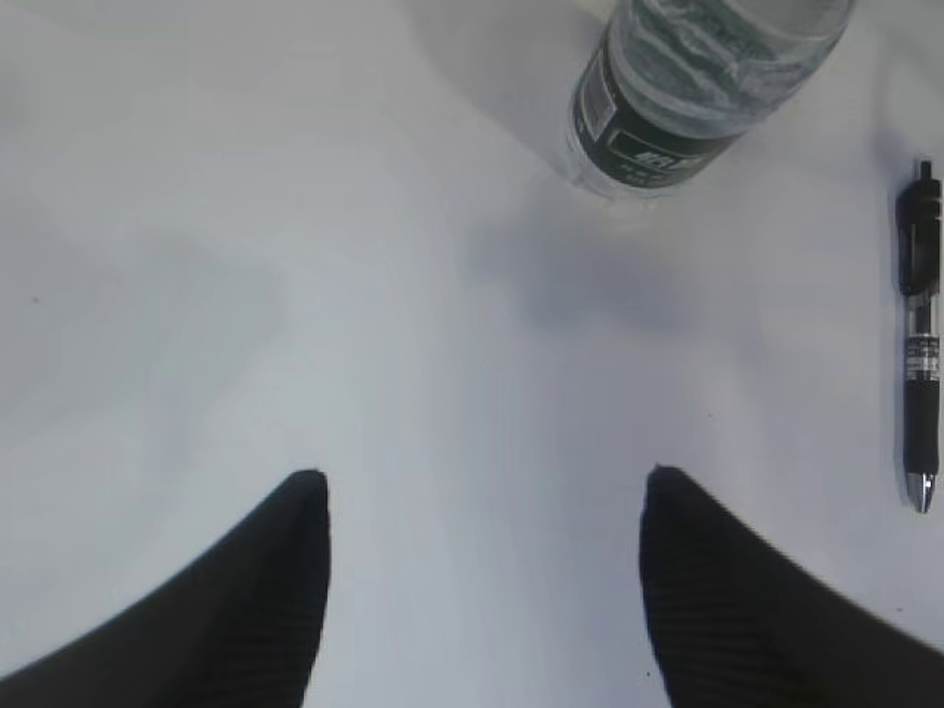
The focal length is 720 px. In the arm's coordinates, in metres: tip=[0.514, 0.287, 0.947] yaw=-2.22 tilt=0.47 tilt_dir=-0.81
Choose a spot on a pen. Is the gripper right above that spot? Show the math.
Pen: pixel (919, 202)
Spot straight below the gripper: (445, 451)
Error right in the image ~ 0.189 m
Error up in the image ~ 0.100 m
Image right, in the arm's axes = (cos(yaw), sin(yaw)) = (cos(-2.22), sin(-2.22)) = (-0.605, -0.797)
Image up, in the arm's axes = (-sin(yaw), cos(yaw)) = (0.797, -0.605)
Move = error right * image right + error up * image up = 0.189 * (-0.605, -0.797) + 0.100 * (0.797, -0.605) = (-0.035, -0.211) m
New position = tip + move = (0.514, 0.287) + (-0.035, -0.211) = (0.479, 0.076) m
Length of the move = sqrt((-0.035)**2 + (-0.211)**2) = 0.214 m
Lined up (within 0.02 m)? 0.214 >= 0.02, so no
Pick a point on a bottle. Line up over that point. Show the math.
Bottle: pixel (683, 74)
Spot straight below the gripper: (445, 451)
Error right in the image ~ 0.057 m
Error up in the image ~ 0.106 m
Image right, in the arm's axes = (cos(yaw), sin(yaw)) = (cos(-2.22), sin(-2.22)) = (-0.605, -0.797)
Image up, in the arm's axes = (-sin(yaw), cos(yaw)) = (0.797, -0.605)
Move = error right * image right + error up * image up = 0.057 * (-0.605, -0.797) + 0.106 * (0.797, -0.605) = (0.050, -0.110) m
New position = tip + move = (0.514, 0.287) + (0.050, -0.110) = (0.564, 0.177) m
Length of the move = sqrt(0.050**2 + (-0.110)**2) = 0.121 m
Lined up to begin with (within 0.02 m)? 0.121 >= 0.02, so no
